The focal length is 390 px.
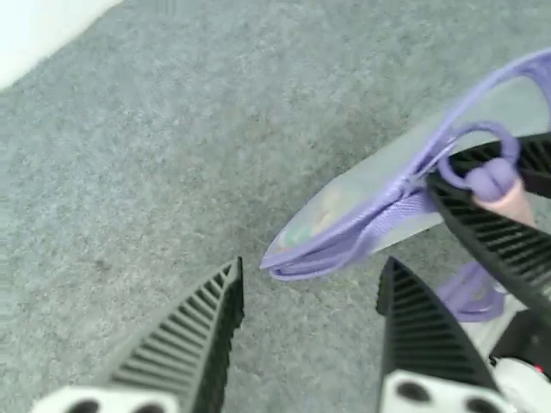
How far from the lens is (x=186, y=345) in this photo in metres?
0.09

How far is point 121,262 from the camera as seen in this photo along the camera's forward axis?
34.4cm

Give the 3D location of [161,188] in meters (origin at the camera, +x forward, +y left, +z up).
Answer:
(0.373, 0.109, 0.018)

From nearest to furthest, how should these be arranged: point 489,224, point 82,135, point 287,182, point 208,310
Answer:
point 208,310 → point 489,224 → point 287,182 → point 82,135

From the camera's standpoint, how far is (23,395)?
0.30 metres

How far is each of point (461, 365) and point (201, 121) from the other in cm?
36.3

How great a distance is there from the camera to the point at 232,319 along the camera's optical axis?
0.380 ft

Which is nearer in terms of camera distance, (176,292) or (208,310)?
(208,310)

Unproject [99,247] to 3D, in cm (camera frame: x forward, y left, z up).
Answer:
(35.1, 15.8, -3.6)

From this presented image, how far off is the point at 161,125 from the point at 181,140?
0.03m

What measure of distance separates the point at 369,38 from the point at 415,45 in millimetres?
50

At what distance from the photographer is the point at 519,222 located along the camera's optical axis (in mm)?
123

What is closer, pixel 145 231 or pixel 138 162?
pixel 145 231

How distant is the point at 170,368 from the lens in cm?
8.3

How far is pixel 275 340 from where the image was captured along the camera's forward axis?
31.2 cm

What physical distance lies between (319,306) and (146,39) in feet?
1.19

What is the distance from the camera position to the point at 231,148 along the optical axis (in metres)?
0.39

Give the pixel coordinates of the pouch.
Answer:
[369,203]
